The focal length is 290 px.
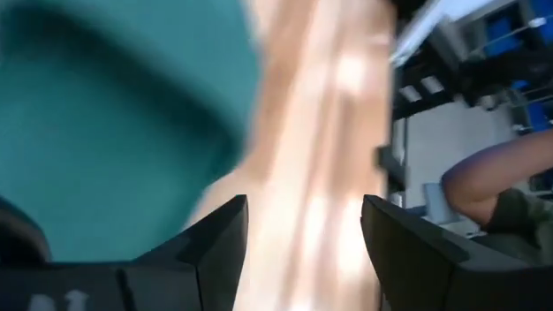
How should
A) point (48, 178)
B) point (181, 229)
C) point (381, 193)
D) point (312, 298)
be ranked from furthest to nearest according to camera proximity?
point (381, 193)
point (312, 298)
point (181, 229)
point (48, 178)

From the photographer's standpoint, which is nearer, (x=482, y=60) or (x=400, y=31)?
(x=400, y=31)

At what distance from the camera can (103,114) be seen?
13.5 cm

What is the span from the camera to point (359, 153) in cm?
27.3

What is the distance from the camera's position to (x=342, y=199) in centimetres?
24.0

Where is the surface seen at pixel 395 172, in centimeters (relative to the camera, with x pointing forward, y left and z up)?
(30.1, -12.6, -1.8)

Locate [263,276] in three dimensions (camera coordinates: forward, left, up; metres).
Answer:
(0.175, 0.008, -0.075)

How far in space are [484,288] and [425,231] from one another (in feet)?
0.077

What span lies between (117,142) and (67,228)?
42 millimetres

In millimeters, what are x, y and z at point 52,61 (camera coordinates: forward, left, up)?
(126, 99, 41)

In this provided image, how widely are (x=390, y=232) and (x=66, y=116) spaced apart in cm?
13.9

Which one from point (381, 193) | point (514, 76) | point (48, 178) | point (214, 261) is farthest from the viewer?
point (514, 76)

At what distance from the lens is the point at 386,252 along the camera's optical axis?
84 mm

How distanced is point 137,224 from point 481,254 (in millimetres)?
134

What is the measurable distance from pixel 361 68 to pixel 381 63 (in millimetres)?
52

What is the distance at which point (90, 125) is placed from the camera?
0.431 ft

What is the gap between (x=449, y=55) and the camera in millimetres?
475

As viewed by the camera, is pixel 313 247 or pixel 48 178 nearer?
pixel 48 178

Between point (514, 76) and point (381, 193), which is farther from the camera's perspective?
point (514, 76)

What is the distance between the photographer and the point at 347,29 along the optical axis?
31.6 centimetres

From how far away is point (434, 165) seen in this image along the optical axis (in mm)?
2194

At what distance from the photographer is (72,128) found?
0.417ft

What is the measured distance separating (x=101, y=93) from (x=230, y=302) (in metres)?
0.114
